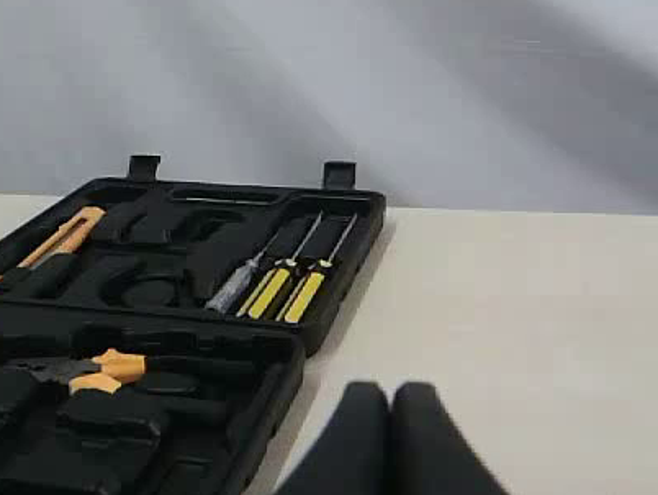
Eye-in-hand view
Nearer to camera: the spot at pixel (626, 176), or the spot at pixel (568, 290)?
The spot at pixel (568, 290).
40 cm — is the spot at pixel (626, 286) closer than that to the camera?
No.
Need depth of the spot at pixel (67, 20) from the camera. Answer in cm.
Approximately 96.0 cm.
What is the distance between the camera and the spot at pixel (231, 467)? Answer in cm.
Approximately 40.1 cm.
